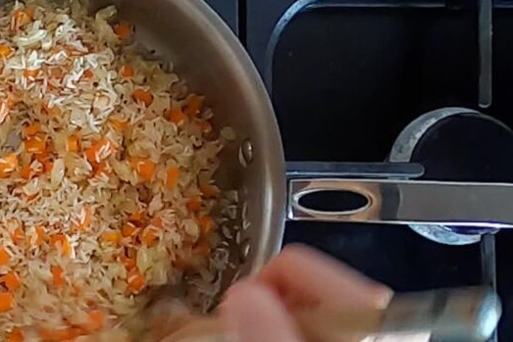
**Question:** How wide do my fingers need to spread to hold the stove burner, in millimeters? Answer in JSON.
**Answer:** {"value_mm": 79}

**Question:** Give me the depth of the wooden spoon. (in millimeters) Answer in JSON.
**Answer:** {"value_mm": 764}

